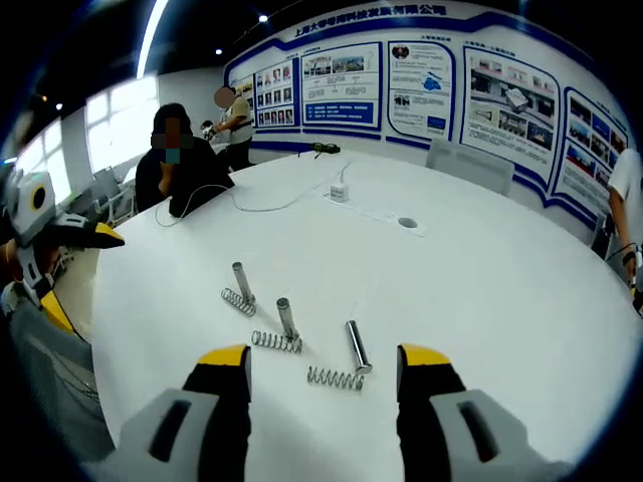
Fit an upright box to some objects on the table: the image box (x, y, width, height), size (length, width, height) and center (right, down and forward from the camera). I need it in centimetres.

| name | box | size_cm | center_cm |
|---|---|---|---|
| metal pin | [276, 297, 23, 42] | [1.2, 0.8, 5.7] | [-3.1, 7.8, 18.8] |
| metal pin | [232, 262, 23, 42] | [1.3, 0.9, 5.7] | [-9.1, 5.1, 23.1] |

